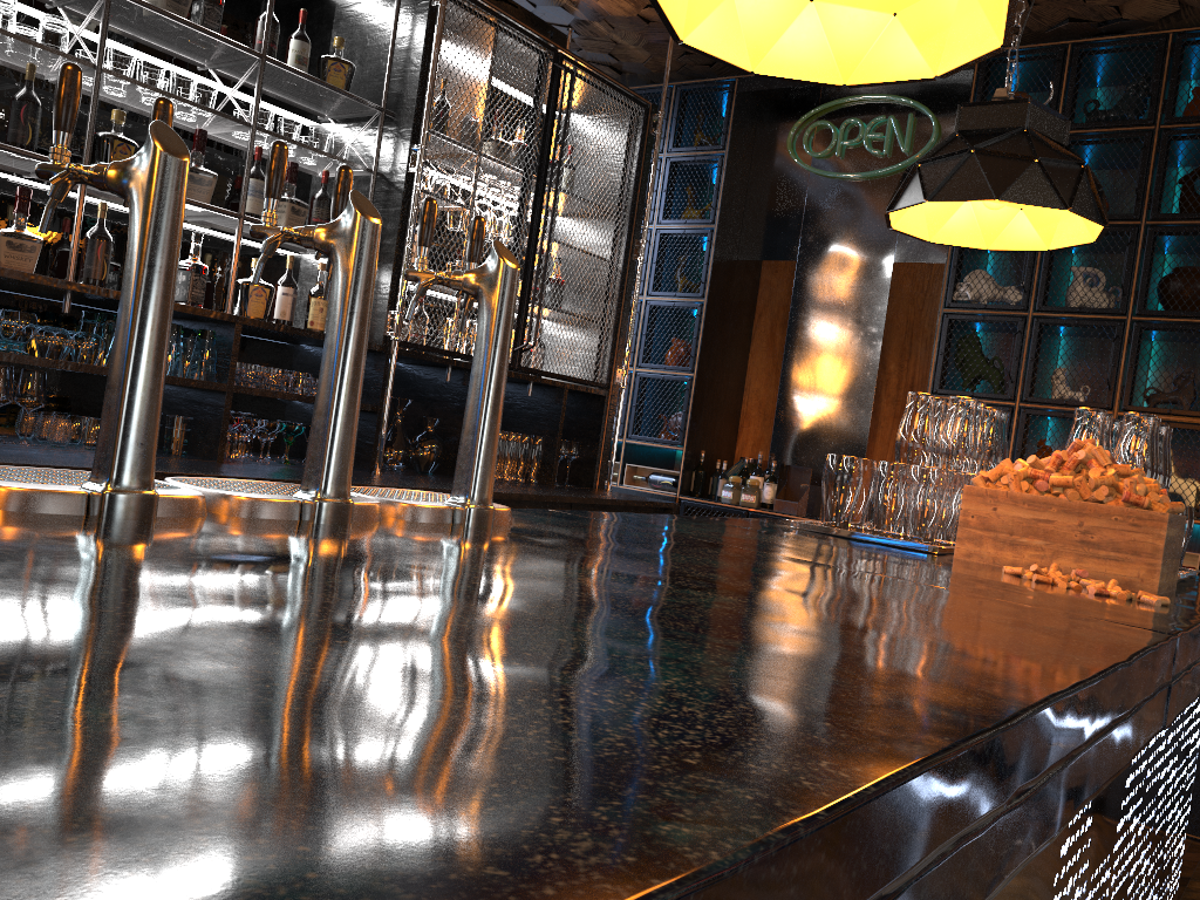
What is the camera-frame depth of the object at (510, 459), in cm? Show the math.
Edge pixels: (509, 431), (508, 481)
Real span across the line of sight: about 23.5 cm
Apparent span = sqrt((509 - 508)^2 + (481 - 431)^2) = 50 px
Focal length: about 1040 px
Depth = focal length * real span / apparent span = 1040 * 23.5 / 50 = 488.8 cm
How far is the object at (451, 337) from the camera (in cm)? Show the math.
Edge pixels: (450, 317), (450, 351)
Real span across the line of sight: about 15.9 cm
Apparent span = 351 - 317 = 34 px
Depth = focal length * real span / apparent span = 1040 * 15.9 / 34 = 486.4 cm
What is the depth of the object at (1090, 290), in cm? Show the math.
Edge pixels: (1067, 289), (1121, 289)
Real span across the line of sight: about 25.8 cm
Apparent span = 1121 - 1067 = 54 px
Depth = focal length * real span / apparent span = 1040 * 25.8 / 54 = 496.9 cm
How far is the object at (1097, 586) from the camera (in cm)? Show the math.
Edge pixels: (1003, 567), (1170, 600)
Real span across the line of sight: about 35.1 cm
Apparent span = sqrt((1170 - 1003)^2 + (600 - 567)^2) = 170 px
Depth = focal length * real span / apparent span = 1040 * 35.1 / 170 = 214.7 cm
